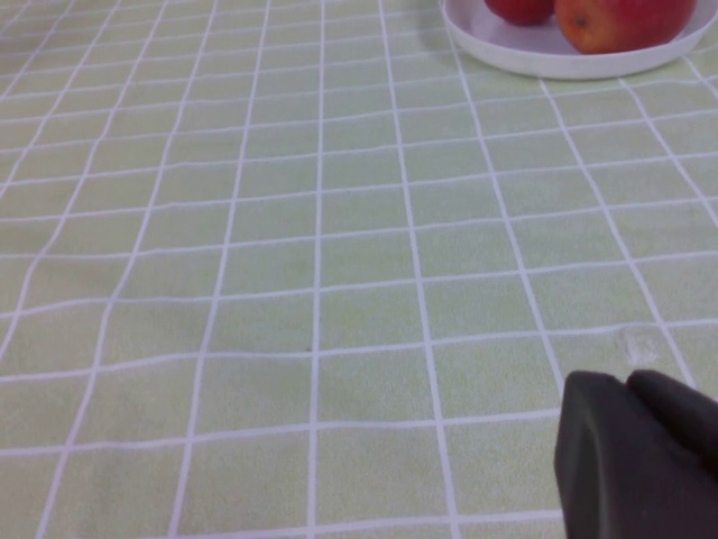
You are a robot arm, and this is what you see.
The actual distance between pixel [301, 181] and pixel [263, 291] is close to 9 cm.
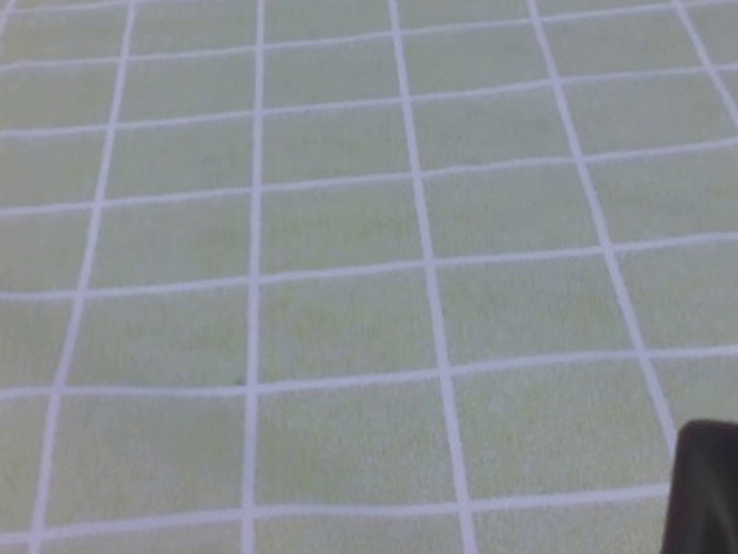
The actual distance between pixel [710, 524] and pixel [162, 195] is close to 27 cm.
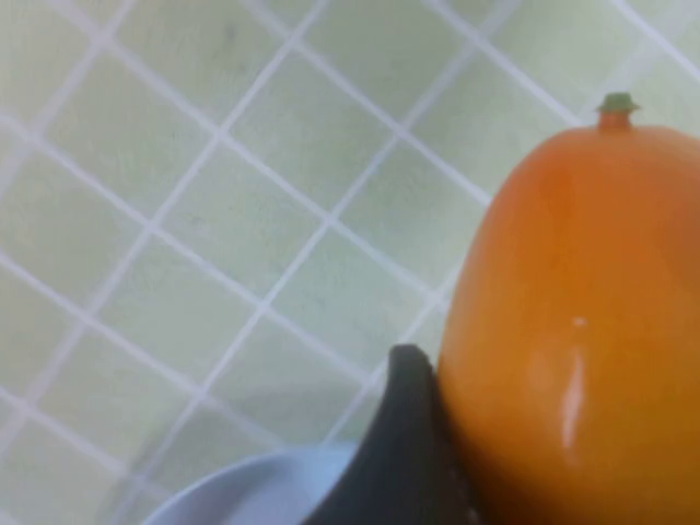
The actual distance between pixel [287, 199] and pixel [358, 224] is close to 3 cm.
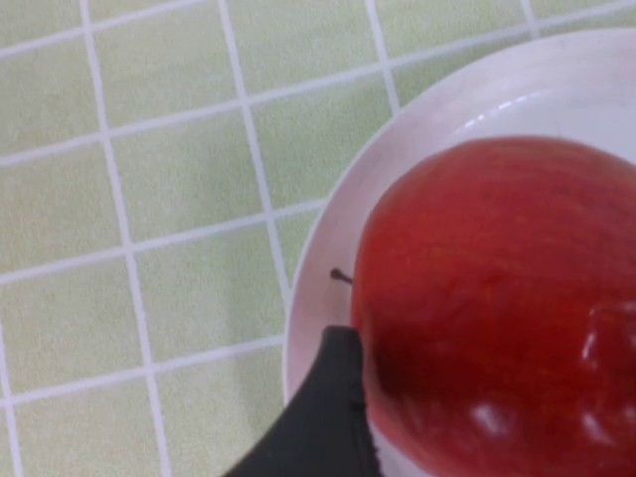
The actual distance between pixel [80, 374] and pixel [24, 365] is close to 2 cm.
